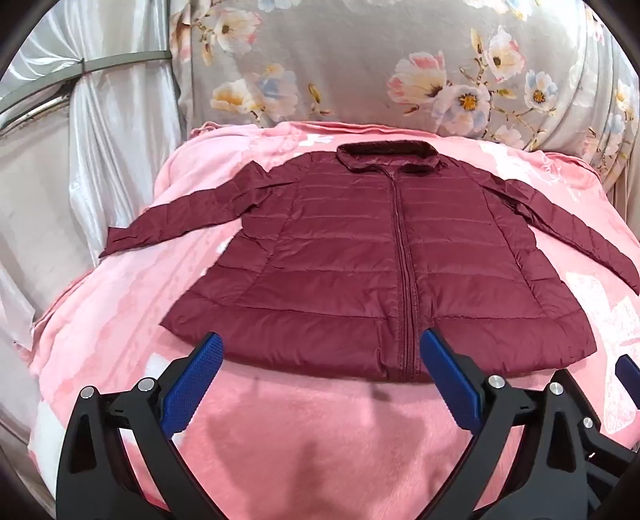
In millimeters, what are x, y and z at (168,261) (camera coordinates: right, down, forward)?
(-251, 3, 353)

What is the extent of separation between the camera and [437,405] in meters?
0.17

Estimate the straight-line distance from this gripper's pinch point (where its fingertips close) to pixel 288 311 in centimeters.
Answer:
10.5

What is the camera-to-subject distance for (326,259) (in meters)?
0.29

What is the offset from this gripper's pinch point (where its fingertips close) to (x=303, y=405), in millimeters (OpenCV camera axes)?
(-14, 92, 54)

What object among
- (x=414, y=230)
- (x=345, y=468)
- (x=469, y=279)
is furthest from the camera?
(x=414, y=230)

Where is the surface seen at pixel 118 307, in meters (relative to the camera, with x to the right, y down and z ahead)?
(-0.315, 0.076, 0.284)

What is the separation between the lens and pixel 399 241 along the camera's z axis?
313 millimetres

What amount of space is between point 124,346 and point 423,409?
1.150 feet

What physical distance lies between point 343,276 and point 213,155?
520mm

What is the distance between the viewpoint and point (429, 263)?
0.861ft

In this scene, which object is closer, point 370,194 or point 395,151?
point 370,194

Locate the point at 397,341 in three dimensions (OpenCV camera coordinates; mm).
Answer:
(63, 68, 188)

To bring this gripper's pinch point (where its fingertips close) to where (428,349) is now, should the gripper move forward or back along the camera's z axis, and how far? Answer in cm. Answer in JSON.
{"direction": "back", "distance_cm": 3.1}

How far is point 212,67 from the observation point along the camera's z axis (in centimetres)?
53.8

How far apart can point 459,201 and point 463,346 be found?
0.30 m

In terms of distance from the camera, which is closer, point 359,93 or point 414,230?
point 414,230

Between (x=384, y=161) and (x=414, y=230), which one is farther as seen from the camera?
(x=384, y=161)

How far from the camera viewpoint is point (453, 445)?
0.14 metres

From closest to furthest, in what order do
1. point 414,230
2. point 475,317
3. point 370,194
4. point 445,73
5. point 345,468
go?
point 345,468 → point 475,317 → point 414,230 → point 370,194 → point 445,73

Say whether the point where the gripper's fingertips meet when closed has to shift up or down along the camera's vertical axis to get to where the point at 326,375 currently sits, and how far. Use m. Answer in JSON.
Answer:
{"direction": "down", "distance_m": 0.071}

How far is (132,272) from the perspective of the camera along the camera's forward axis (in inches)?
13.47

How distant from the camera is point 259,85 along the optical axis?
60.7 centimetres

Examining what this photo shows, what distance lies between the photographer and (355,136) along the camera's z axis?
2.238ft

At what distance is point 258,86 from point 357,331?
2.481ft

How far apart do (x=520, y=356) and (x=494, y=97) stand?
78.1 cm

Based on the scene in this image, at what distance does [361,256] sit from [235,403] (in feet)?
0.69
